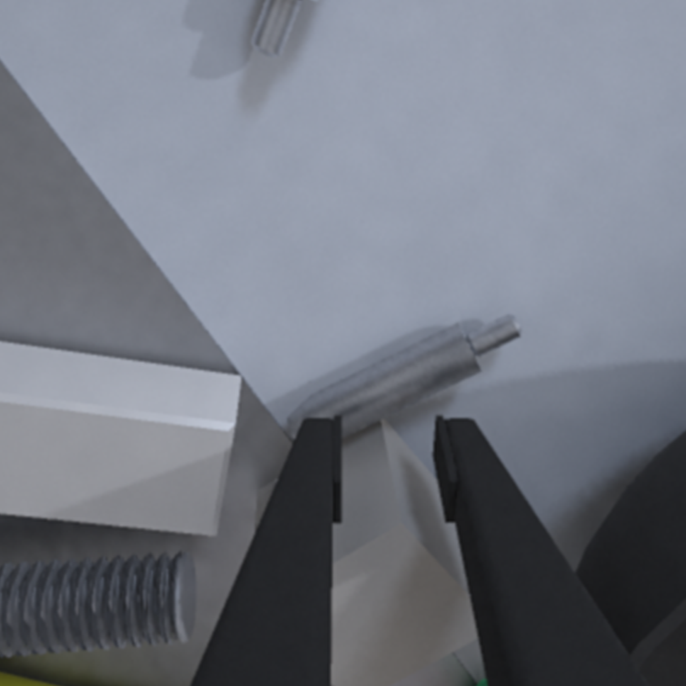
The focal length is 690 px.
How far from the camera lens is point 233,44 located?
0.394 feet

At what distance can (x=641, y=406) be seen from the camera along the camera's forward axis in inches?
6.40

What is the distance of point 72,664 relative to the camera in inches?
7.44

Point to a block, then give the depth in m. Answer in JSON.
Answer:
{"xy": [391, 567], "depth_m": 0.131}

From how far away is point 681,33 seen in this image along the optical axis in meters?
0.124

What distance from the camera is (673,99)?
129 millimetres

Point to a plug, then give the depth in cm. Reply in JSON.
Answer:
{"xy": [406, 376], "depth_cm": 14.2}

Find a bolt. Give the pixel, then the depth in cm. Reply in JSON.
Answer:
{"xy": [33, 608], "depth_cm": 15.0}

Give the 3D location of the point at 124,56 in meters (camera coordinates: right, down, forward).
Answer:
(-0.038, -0.050, 0.120)

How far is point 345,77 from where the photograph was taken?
0.406 ft

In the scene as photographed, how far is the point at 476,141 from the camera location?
131mm

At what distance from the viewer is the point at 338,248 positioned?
0.139 m

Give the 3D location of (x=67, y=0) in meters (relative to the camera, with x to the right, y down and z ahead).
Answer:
(-0.046, -0.058, 0.115)

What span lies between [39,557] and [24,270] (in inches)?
2.98
